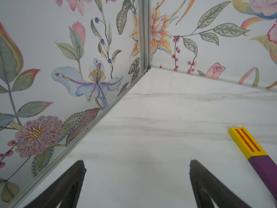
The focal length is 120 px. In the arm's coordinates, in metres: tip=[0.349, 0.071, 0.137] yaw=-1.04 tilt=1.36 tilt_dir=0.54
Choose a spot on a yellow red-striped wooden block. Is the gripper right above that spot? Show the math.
Yellow red-striped wooden block: pixel (246, 142)
Where the gripper would land: (142, 206)
Error right in the image ≈ 0.200 m
Error up in the image ≈ 0.081 m
Image right, in the arm's axes = (cos(yaw), sin(yaw)) = (cos(-1.04), sin(-1.04)) = (0.506, -0.862)
Image up, in the arm's axes = (-sin(yaw), cos(yaw)) = (0.862, 0.506)
Move = error right × image right + error up × image up = 0.200 × (0.506, -0.862) + 0.081 × (0.862, 0.506) = (0.171, -0.131) m
Goal = tip + move = (0.349, 0.071) + (0.171, -0.131) = (0.520, -0.060) m
Distance to move = √(0.171² + (-0.131)²) = 0.215 m
Lined up (within 0.02 m)? 0.215 ≥ 0.02, so no
